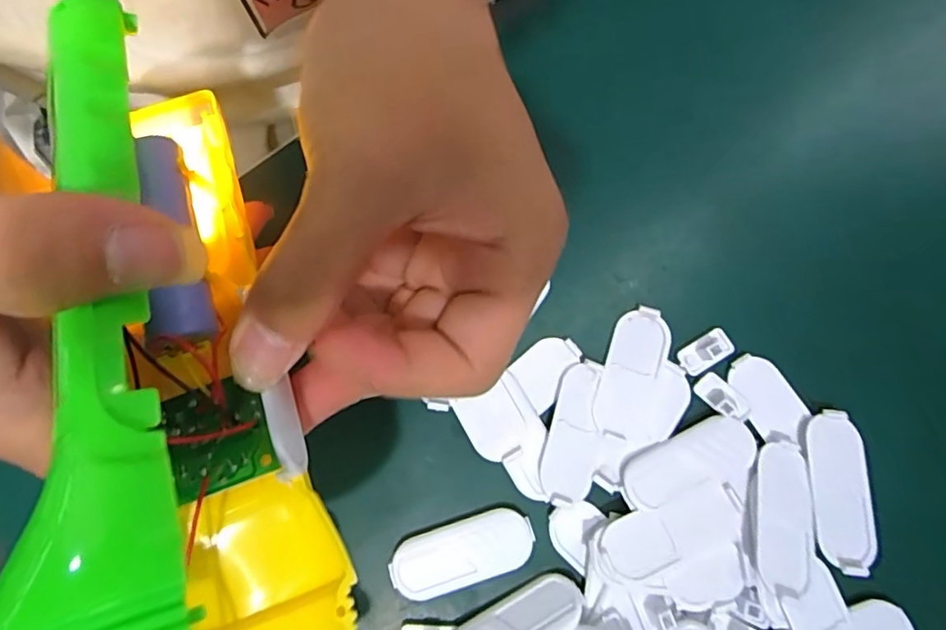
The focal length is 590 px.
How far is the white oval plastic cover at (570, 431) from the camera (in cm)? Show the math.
Opposite edges: (591, 361), (556, 502)
True size ~ 5.1 cm
Size in pixels = sqrt((591 - 556)**2 + (502 - 361)**2) = 145 px
Depth = focal length * true size / size in pixels = 590 * 5.1 / 145 = 20.8 cm
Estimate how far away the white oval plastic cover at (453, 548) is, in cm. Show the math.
Opposite edges: (390, 578), (533, 531)
True size ~ 5.3 cm
Size in pixels = sqrt((533 - 390)**2 + (578 - 531)**2) = 151 px
Depth = focal length * true size / size in pixels = 590 * 5.3 / 151 = 20.7 cm
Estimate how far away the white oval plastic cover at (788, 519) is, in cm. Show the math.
Opposite edges: (784, 442), (784, 596)
True size ~ 5.2 cm
Size in pixels = 596 - 442 = 154 px
Depth = focal length * true size / size in pixels = 590 * 5.2 / 154 = 19.9 cm
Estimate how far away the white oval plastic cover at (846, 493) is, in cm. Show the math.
Opposite edges: (830, 410), (851, 576)
True size ~ 5.7 cm
Size in pixels = sqrt((851 - 830)**2 + (576 - 410)**2) = 167 px
Depth = focal length * true size / size in pixels = 590 * 5.7 / 167 = 20.1 cm
